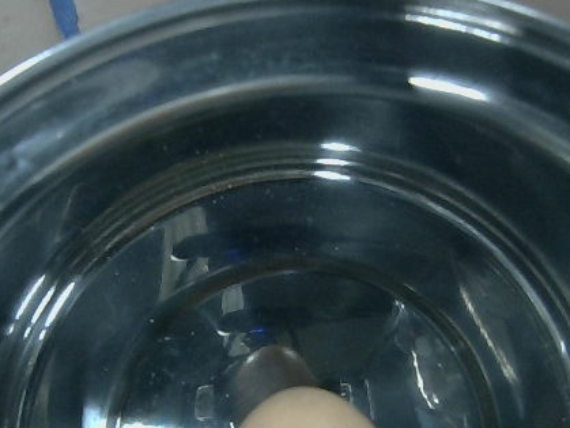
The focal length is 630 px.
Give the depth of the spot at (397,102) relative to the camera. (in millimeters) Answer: Roughly 152 mm from the viewpoint.
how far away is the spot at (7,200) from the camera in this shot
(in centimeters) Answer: The depth is 14.0 cm.
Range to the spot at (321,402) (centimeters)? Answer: Close to 14.3 cm.
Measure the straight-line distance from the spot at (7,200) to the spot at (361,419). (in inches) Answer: Best guess: 3.7 in.
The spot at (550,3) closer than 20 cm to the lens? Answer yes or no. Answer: no
